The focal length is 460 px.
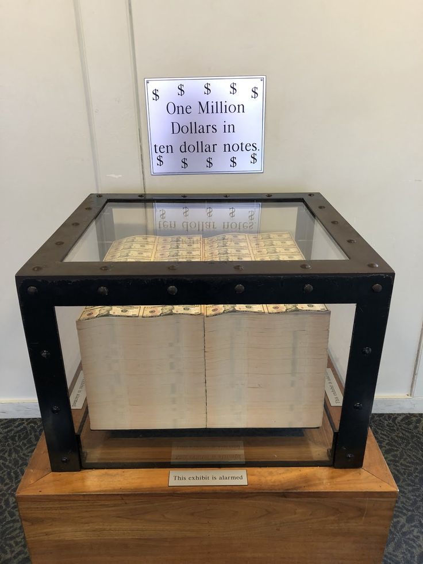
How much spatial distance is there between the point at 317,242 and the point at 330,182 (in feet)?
1.38

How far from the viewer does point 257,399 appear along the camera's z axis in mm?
766

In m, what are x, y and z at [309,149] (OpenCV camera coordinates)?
(0.24, -0.32, 1.11)

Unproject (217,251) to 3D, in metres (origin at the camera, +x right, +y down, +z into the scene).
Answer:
(0.01, -0.05, 0.76)

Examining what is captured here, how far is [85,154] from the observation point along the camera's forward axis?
1.11 meters

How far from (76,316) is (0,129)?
0.65 meters

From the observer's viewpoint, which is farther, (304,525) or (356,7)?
(356,7)

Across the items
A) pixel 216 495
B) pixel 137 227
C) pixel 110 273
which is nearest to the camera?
pixel 110 273

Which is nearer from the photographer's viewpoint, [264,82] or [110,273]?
[110,273]

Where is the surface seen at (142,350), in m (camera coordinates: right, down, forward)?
(-0.11, 0.11, 0.72)

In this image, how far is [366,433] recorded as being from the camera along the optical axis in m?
0.72

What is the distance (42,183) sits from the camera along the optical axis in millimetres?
1148

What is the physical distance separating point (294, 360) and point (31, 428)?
1.05 m

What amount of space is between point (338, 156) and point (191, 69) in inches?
16.0

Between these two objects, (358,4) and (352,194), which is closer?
(358,4)

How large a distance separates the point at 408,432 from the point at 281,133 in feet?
3.25

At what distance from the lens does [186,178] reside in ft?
3.70

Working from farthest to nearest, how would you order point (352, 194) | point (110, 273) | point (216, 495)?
point (352, 194) > point (216, 495) > point (110, 273)

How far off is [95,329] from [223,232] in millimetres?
332

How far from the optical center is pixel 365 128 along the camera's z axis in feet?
3.59

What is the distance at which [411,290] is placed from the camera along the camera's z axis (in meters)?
1.29

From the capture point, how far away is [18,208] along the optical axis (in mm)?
1182

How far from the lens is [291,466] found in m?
0.77
